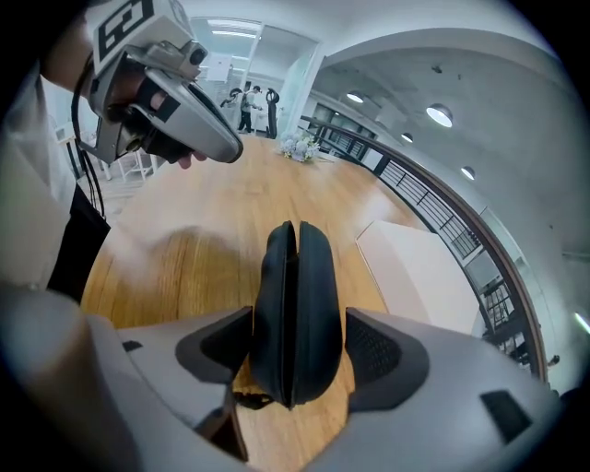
### Estimate the true distance between the spot at <271, 206> and the spot at <270, 328>. A rough figure will do.
about 203 mm

### What's the range from the camera to the spot at <270, 328>? A rough figure will do.
about 88 mm

### Could you work out the distance between the spot at <323, 261> and the spot at <207, 227>? A rough figure will do.
about 161 mm

### The spot at <271, 206> — depth? A rough figure will do.
about 246 mm

### Which has more distance from the camera: the spot at <310, 184> or the spot at <321, 245>?
the spot at <310, 184>

### The spot at <207, 227> and the spot at <311, 336>: which of them is farther from the lens?
the spot at <207, 227>

### What depth does the camera see the spot at <323, 261> at? A rough figure will do.
about 122 mm

